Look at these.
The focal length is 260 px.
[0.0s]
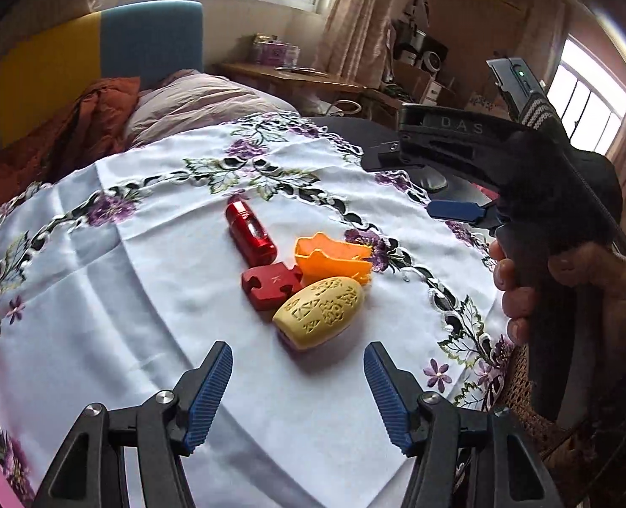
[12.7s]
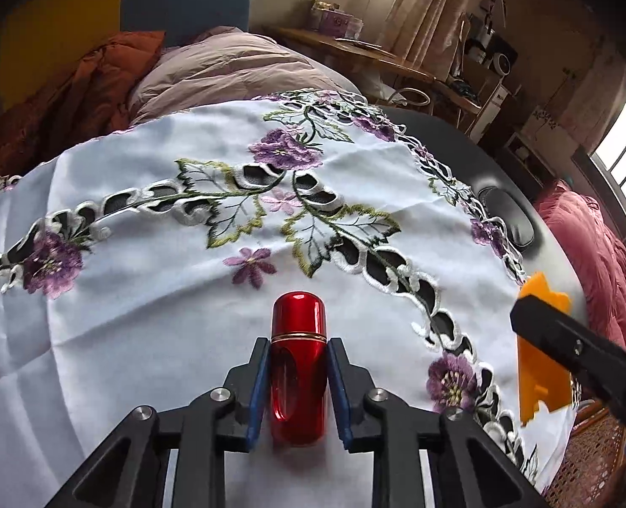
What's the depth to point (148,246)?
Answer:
About 13.7 centimetres
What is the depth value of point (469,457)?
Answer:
About 4.3 centimetres
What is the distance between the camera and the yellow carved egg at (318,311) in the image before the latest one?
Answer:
About 17.2 centimetres
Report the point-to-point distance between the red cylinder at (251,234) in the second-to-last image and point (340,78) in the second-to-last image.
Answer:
About 128.2 centimetres
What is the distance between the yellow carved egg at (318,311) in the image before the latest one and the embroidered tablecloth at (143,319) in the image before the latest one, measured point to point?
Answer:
About 12.9 centimetres
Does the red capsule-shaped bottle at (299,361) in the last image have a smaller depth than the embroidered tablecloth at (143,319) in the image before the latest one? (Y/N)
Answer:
Y
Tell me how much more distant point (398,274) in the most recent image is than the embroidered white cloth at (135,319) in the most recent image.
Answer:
About 6.4 centimetres
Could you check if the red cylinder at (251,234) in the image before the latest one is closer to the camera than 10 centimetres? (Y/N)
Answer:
N
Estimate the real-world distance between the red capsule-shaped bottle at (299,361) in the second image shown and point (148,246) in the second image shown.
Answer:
About 11.3 centimetres
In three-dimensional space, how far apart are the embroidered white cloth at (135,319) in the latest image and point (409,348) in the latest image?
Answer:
About 15.9 centimetres
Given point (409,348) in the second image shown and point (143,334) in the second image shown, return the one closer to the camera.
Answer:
Point (143,334) in the second image shown
